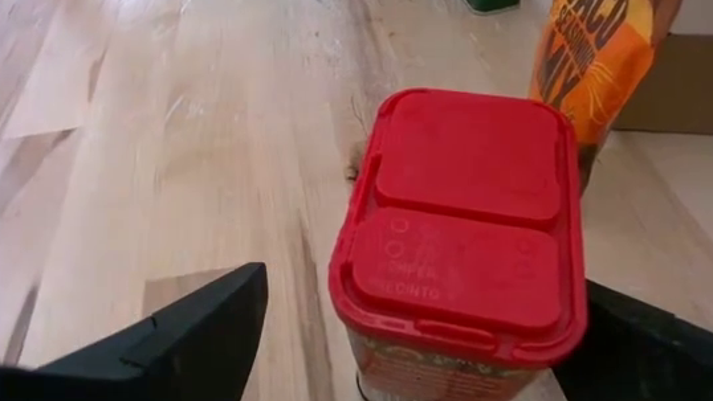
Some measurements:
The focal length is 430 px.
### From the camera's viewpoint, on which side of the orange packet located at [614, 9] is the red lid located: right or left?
left

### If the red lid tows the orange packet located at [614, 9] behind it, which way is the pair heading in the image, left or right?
left

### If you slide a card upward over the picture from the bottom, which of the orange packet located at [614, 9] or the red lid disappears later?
the orange packet

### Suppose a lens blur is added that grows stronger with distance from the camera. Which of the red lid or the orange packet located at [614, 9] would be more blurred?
the orange packet

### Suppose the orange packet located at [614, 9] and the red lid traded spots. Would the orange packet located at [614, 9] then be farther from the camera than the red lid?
no

